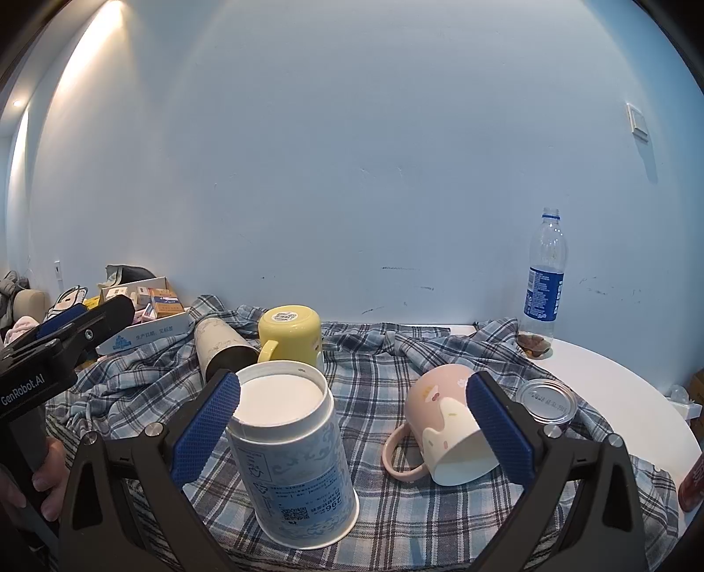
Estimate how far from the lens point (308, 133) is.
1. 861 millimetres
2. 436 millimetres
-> 2
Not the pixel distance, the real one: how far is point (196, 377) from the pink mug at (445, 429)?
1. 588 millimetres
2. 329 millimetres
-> 2
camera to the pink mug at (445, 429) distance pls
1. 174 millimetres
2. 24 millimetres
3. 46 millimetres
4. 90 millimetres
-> 1
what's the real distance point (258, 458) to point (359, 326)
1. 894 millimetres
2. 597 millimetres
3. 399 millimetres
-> 3
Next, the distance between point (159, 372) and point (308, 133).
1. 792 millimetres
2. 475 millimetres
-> 2
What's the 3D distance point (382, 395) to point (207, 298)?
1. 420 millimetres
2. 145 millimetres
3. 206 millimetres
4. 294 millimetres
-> 1
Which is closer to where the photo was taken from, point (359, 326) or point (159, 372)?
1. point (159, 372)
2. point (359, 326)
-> 1
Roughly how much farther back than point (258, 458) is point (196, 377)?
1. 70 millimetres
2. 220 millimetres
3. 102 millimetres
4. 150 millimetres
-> 2
